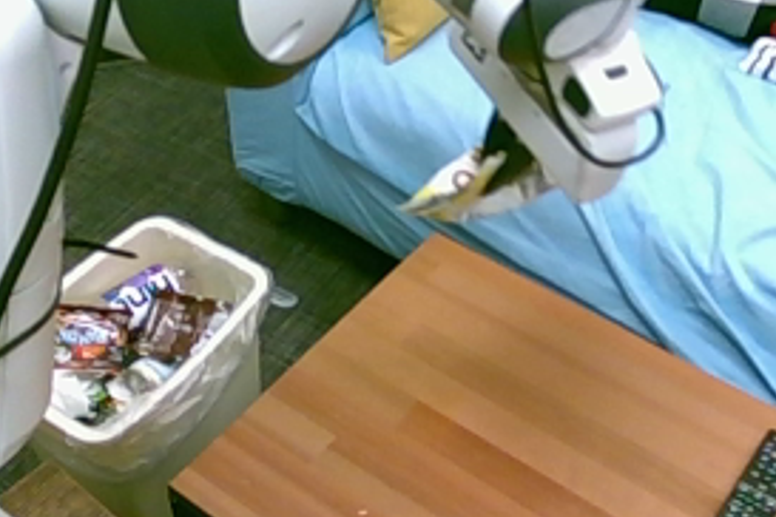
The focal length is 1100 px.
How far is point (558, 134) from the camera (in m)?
0.86
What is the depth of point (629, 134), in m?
0.83
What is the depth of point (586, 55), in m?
0.80
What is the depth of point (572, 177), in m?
0.86
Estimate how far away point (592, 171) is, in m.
0.83
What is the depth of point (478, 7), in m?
0.71
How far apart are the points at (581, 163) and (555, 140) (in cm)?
3.3
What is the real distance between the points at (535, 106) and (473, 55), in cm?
8.5
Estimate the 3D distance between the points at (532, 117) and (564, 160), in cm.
4.6
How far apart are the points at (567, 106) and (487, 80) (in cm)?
11.8
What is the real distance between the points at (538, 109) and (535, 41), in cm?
17.0
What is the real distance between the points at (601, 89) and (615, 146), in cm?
4.9
